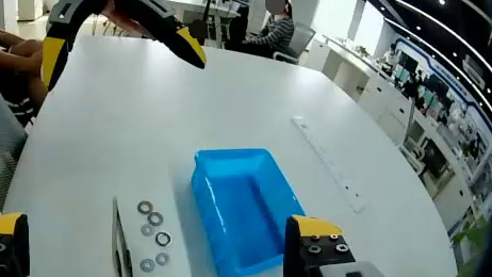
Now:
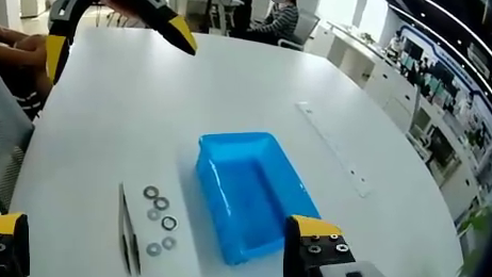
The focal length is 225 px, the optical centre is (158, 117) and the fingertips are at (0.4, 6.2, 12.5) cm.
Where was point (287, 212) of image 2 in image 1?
[282, 229]
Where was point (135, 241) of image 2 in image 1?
[128, 257]
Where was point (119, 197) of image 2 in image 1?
[113, 212]
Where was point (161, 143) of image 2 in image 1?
[156, 157]
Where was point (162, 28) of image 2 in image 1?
[168, 39]
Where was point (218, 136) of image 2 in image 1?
[214, 152]
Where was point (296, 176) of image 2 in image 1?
[291, 192]
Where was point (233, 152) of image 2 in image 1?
[229, 168]
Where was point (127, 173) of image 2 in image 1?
[121, 186]
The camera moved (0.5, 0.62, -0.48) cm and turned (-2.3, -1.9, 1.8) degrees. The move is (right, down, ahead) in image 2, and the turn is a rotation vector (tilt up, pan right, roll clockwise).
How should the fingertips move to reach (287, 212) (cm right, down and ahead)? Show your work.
Same point in image 1: (282, 229)
Lens distortion: too large to triangulate
Estimated depth ≈ 24.9 cm
Right of the camera ≈ 17.3 cm
Down from the camera ≈ 12.9 cm
Offset = (right, down, depth) - fingertips = (17.3, 12.9, 24.9) - (0.4, 6.2, 12.5) = (16.9, 6.7, 12.4) cm
Between the fingers? no
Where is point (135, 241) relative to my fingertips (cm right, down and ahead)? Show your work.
Same point in image 1: (128, 257)
Lens distortion: too large to triangulate
Estimated depth ≈ 21.8 cm
Right of the camera ≈ -2.6 cm
Down from the camera ≈ 13.6 cm
Offset = (right, down, depth) - fingertips = (-2.6, 13.6, 21.8) - (0.4, 6.2, 12.5) = (-3.0, 7.4, 9.3) cm
Between the fingers? no
